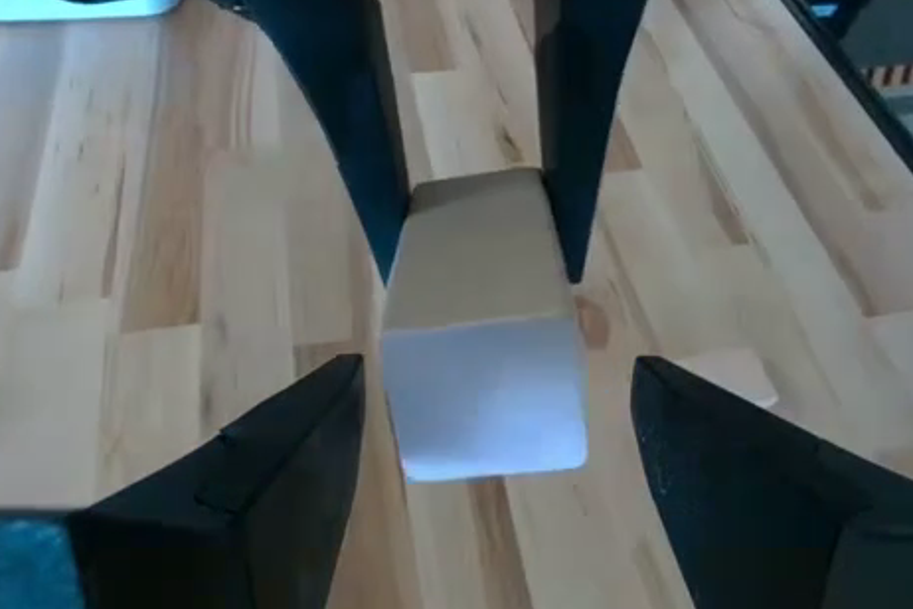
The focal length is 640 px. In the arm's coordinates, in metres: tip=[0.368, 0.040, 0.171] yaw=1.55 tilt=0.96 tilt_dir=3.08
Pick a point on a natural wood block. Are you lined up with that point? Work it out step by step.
Natural wood block: pixel (479, 333)
Where the gripper would land, going straight down: (510, 388)
Error right in the picture ≈ -0.007 m
Error up in the picture ≈ -0.002 m
Picture right, in the arm's axes = (cos(yaw), sin(yaw)) = (cos(1.55), sin(1.55)) = (0.021, 1.000)
Picture up, in the arm's axes = (-sin(yaw), cos(yaw)) = (-1.000, 0.021)
Move = error right × picture right + error up × picture up = -0.007 × (0.021, 1.000) + (-0.002) × (-1.000, 0.021) = (0.002, -0.007) m
Target = tip + move = (0.368, 0.040) + (0.002, -0.007) = (0.370, 0.033) m
Distance to move = √(0.002² + (-0.007)²) = 0.007 m
Lined up (within 0.02 m)? 0.007 < 0.02, so yes
